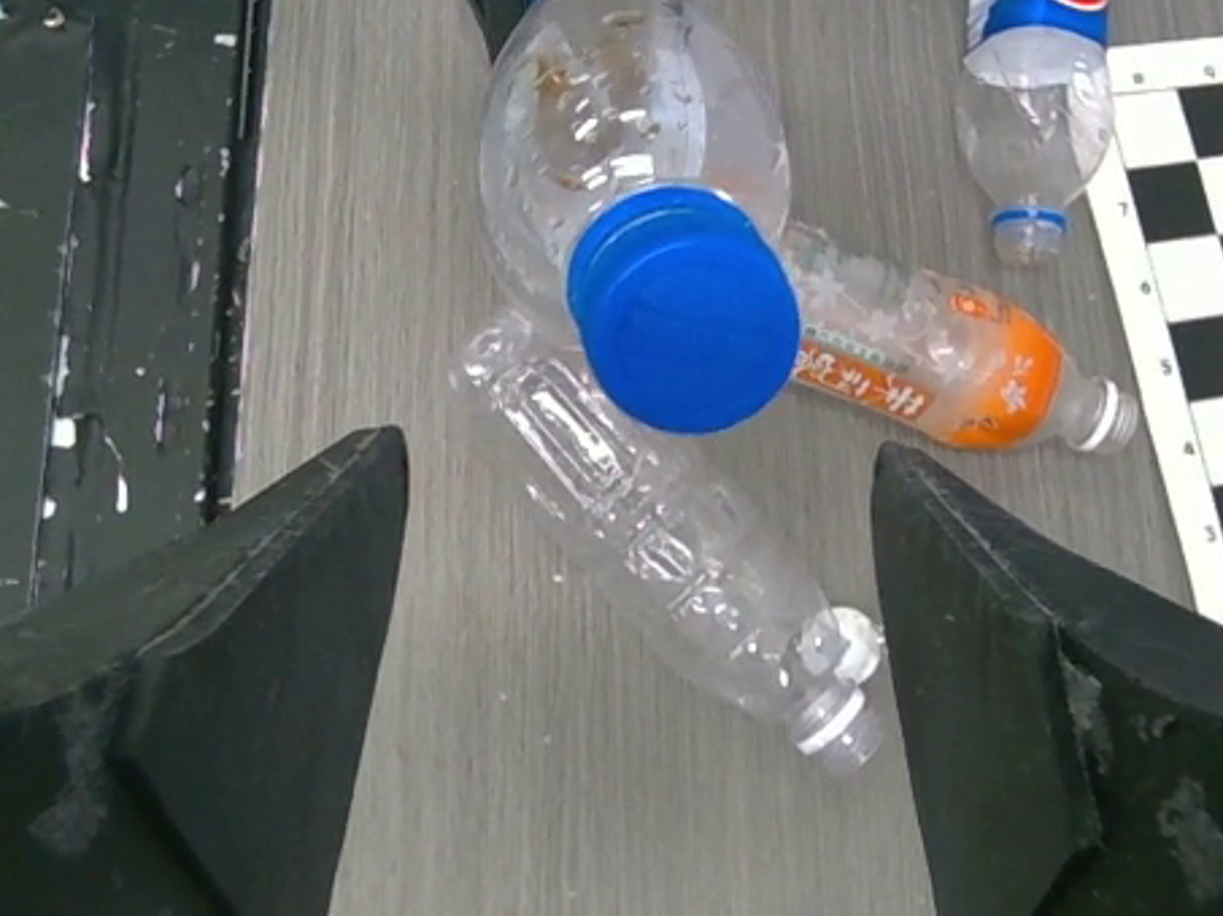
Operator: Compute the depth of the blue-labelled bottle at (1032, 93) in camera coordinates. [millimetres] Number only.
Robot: 483
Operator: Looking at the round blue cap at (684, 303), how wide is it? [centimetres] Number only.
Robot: 2.9
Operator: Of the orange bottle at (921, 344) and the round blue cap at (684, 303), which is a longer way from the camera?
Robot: orange bottle
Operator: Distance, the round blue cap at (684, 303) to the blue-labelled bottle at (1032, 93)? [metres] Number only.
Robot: 0.373
